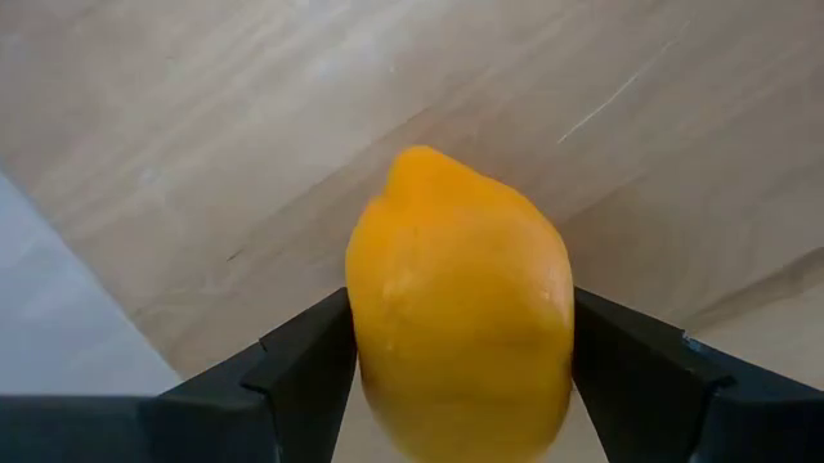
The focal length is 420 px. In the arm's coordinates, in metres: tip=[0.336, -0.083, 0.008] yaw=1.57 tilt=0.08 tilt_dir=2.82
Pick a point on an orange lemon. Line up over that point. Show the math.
Orange lemon: at (460, 283)
Going straight down, the gripper lands at: (453, 308)
Error right in the picture ≈ -0.002 m
Error up in the picture ≈ 0.018 m
Picture right, in the arm's axes = (cos(yaw), sin(yaw)) = (cos(1.57), sin(1.57)) = (0.001, 1.000)
Picture up, in the arm's axes = (-sin(yaw), cos(yaw)) = (-1.000, 0.001)
Move = error right × picture right + error up × picture up = -0.002 × (0.001, 1.000) + 0.018 × (-1.000, 0.001) = (-0.018, -0.002) m
Goal = tip + move = (0.336, -0.083) + (-0.018, -0.002) = (0.318, -0.085) m
Distance to move = √((-0.018)² + (-0.002)²) = 0.018 m
Lined up to begin with (within 0.02 m)? 0.018 < 0.02, so yes
